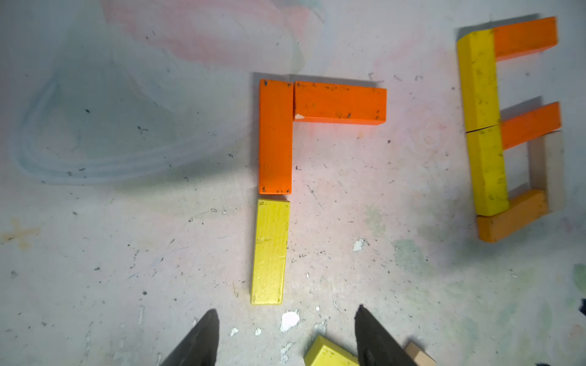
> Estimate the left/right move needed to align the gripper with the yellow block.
Left by 1.5 centimeters
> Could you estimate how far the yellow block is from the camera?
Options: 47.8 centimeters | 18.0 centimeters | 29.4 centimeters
18.0 centimeters
